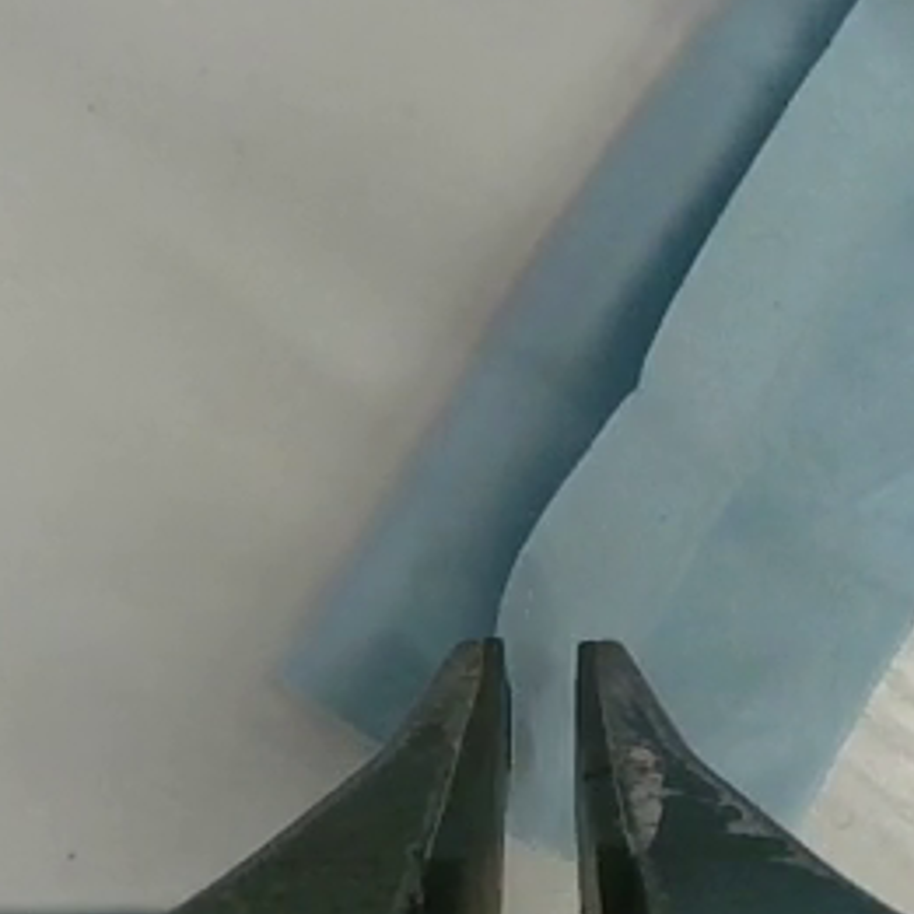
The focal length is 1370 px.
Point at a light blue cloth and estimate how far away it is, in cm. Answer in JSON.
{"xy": [555, 372], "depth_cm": 17.9}
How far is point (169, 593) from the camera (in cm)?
17.4
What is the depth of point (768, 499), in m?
0.178
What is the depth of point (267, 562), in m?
0.176
